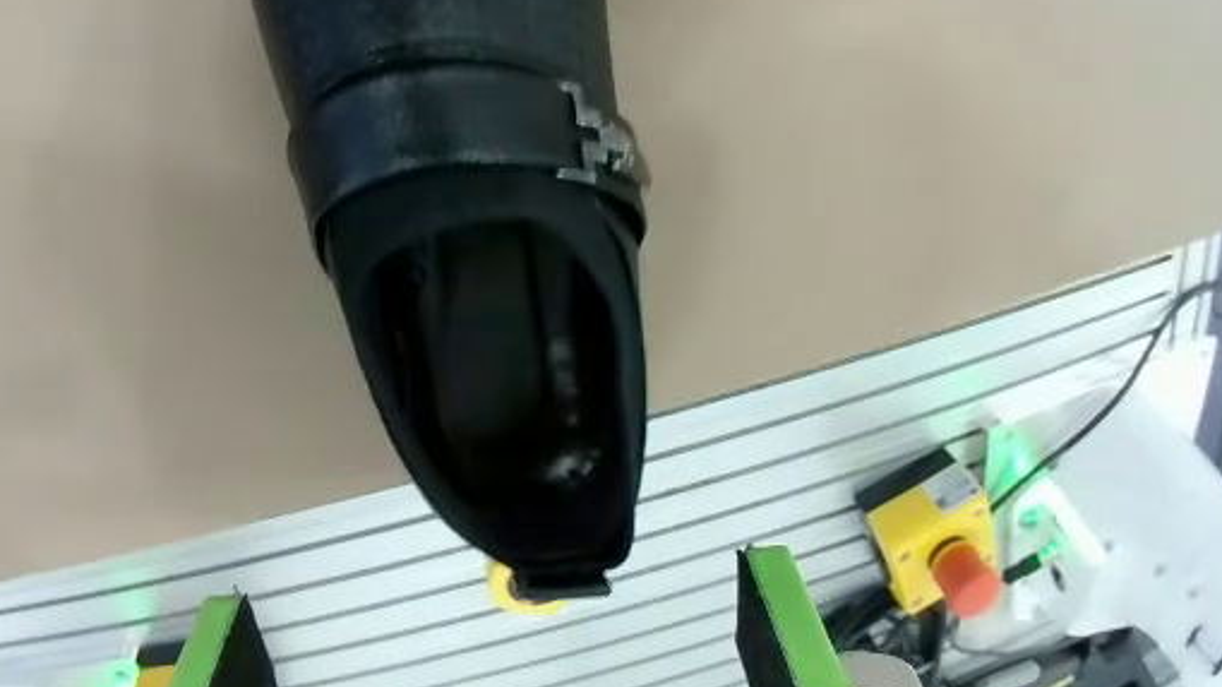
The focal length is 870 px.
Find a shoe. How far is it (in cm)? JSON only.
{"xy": [459, 164], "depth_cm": 16.4}
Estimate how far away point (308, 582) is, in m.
0.517
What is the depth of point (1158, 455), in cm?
46.3
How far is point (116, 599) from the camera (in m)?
0.507
